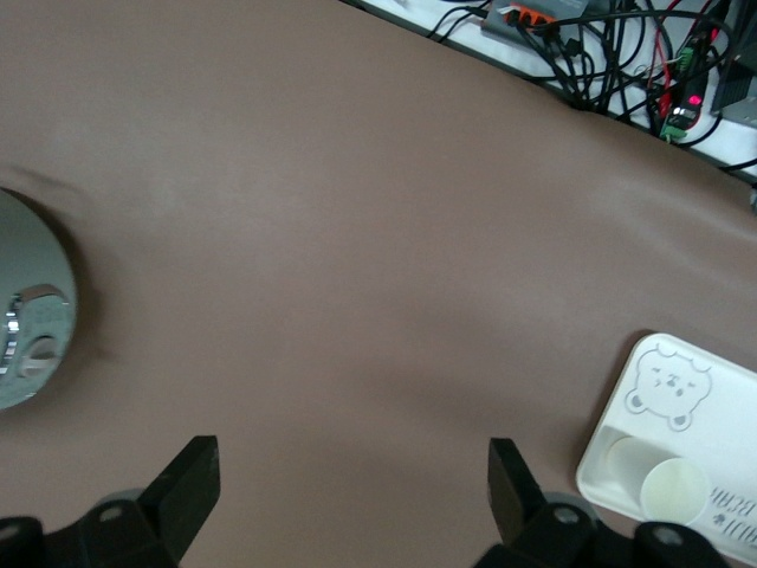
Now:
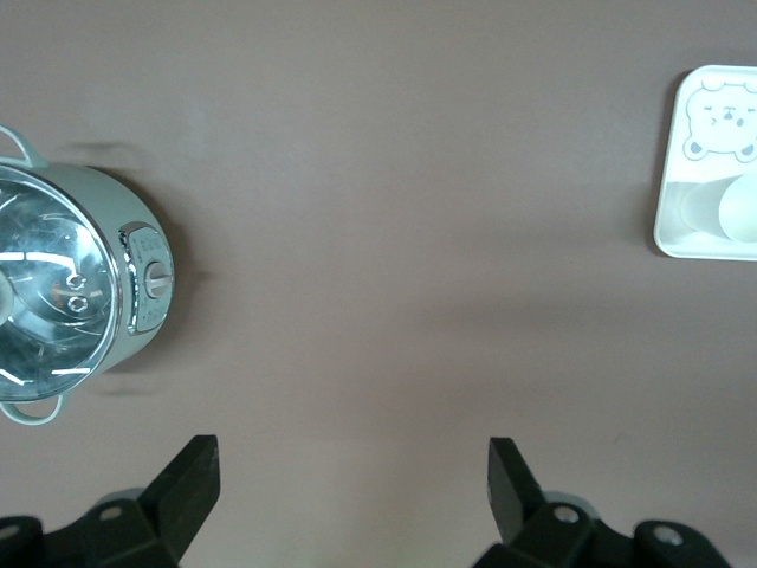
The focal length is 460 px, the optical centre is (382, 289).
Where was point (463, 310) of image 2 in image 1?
[367, 484]
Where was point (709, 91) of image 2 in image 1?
[661, 355]
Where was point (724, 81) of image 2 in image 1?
[676, 351]
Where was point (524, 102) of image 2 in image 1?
[496, 302]
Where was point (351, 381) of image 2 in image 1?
[222, 521]
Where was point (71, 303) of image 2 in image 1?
out of view
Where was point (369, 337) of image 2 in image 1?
[259, 480]
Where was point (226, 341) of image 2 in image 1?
[98, 432]
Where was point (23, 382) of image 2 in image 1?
out of view
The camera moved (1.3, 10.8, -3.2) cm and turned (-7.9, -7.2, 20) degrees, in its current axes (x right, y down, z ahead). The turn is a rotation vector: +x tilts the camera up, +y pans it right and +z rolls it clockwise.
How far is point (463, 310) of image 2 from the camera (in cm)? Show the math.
Match in image 1: (367, 484)
Lens distortion: small
With the camera's turn undone = (367, 484) rotated by (7.9, 7.2, -20) degrees = (478, 400)
Shift in y = 400 − 310 = 90 px
Pixels from centre = 400 − 289 = 111 px
Depth = (focal length × move down − pixels from centre × move ahead) ÷ shift = (460 × 10.8 − 111 × (-3.2)) ÷ 90 = (4968 − (-355.2)) ÷ 90 = 5323.2 ÷ 90 = 59.1 cm
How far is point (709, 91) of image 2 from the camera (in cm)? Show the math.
Match in image 1: (661, 355)
Lens distortion: small
With the camera's turn undone = (661, 355) rotated by (7.9, 7.2, -20) degrees = (743, 176)
Shift in y = 176 − 91 = 85 px
Pixels from centre = 176 − 289 = -113 px
Depth = (focal length × move down − pixels from centre × move ahead) ÷ shift = (460 × 10.8 − (-113) × (-3.2)) ÷ 85 = (4968 − 361.6) ÷ 85 = 4606.4 ÷ 85 = 54.2 cm
